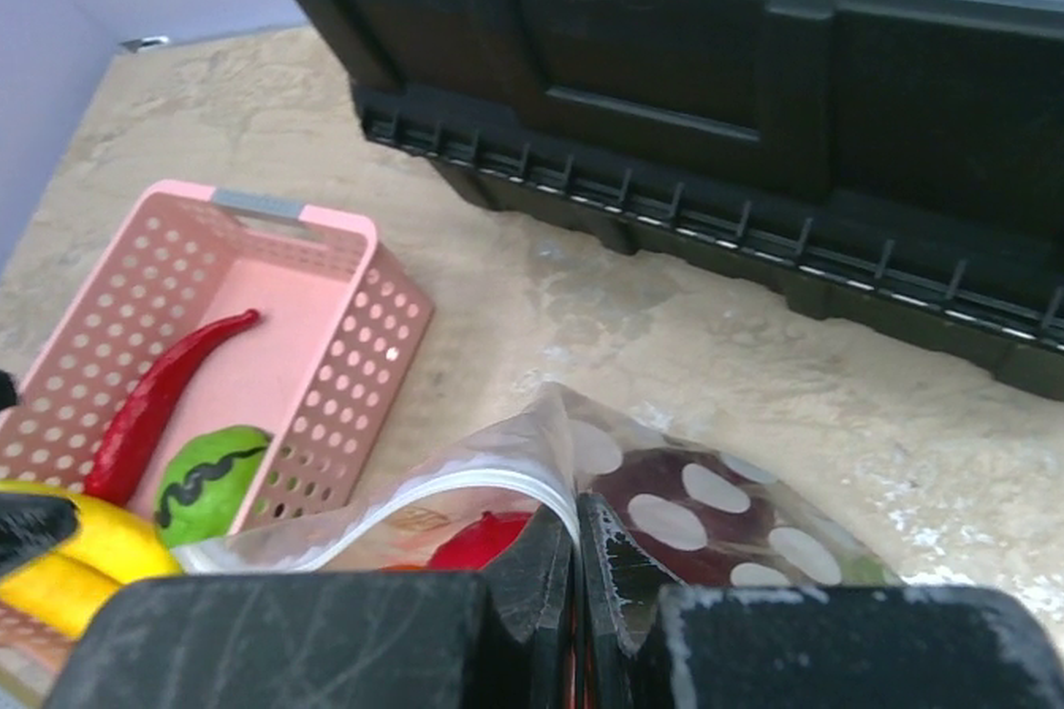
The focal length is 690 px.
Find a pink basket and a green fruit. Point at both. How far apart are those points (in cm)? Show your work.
Pink basket: at (330, 336), depth ≈ 36.0 cm
Green fruit: at (212, 467), depth ≈ 35.6 cm
Offset across the image ≈ 9.2 cm
Depth offset = 36.0 - 35.6 = 0.4 cm
Distance = √(offset across the image² + depth offset²) = √(9.2² + 0.4²) = 9.2 cm
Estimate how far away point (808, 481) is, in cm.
34.2
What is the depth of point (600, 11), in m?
0.237
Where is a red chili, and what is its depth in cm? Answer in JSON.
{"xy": [138, 423], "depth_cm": 46.1}
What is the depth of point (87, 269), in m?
0.581
